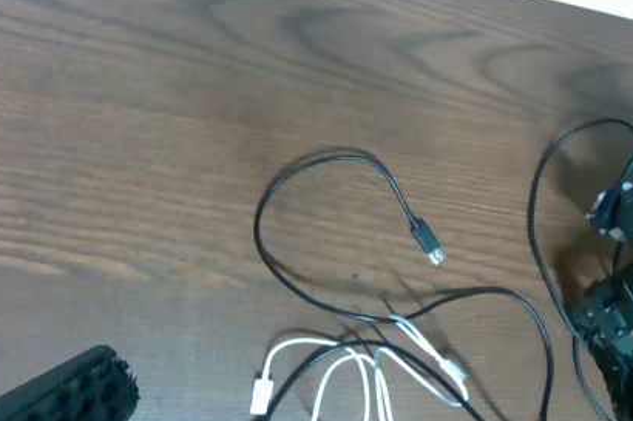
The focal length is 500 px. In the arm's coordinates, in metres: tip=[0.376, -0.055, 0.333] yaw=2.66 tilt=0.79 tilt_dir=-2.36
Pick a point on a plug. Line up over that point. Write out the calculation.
Plug: pixel (426, 239)
Going straight down, the gripper lands at: (251, 348)
Gap right in the picture ≈ 0.151 m
Gap up in the picture ≈ 0.098 m
Picture right, in the arm's axes = (cos(yaw), sin(yaw)) = (cos(2.66), sin(2.66)) = (-0.886, 0.463)
Picture up, in the arm's axes = (-sin(yaw), cos(yaw)) = (-0.463, -0.886)
Move = gap right · picture right + gap up · picture up = 0.151 · (-0.886, 0.463) + 0.098 · (-0.463, -0.886) = (-0.179, -0.017) m
Target = tip + move = (0.376, -0.055) + (-0.179, -0.017) = (0.197, -0.072) m
Length of the move = √((-0.179)² + (-0.017)²) = 0.180 m
Lined up before the move (within 0.02 m)? 0.180 ≥ 0.02, so no
